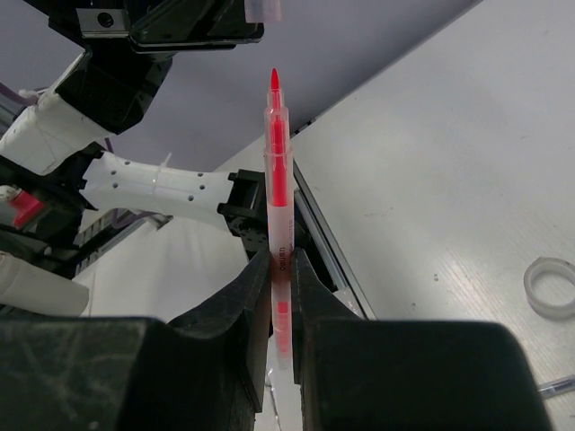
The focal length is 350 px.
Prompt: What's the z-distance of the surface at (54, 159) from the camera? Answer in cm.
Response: Around 38.2 cm.

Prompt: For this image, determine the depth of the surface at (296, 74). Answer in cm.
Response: Around 66.2 cm.

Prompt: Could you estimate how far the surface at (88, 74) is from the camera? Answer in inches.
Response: Around 10.2 in.

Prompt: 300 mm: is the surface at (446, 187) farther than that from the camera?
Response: Yes.

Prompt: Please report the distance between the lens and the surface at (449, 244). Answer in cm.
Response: Around 41.4 cm.

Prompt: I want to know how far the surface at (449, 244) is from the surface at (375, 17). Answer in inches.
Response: Around 17.8 in.

